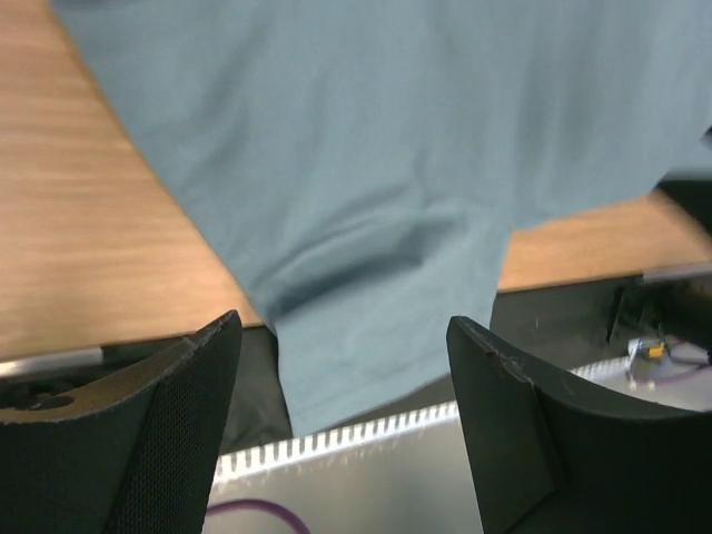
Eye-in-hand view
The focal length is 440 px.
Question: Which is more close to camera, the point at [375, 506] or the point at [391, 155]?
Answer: The point at [391, 155].

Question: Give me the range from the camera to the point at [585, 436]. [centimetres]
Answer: It's 6.4 cm away.

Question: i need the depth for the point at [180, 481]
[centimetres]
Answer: The point at [180, 481] sits about 9.6 cm away.

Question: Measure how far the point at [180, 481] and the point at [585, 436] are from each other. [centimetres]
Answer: About 8.2 cm apart.

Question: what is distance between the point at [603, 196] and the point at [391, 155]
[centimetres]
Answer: That's roughly 23.0 cm.

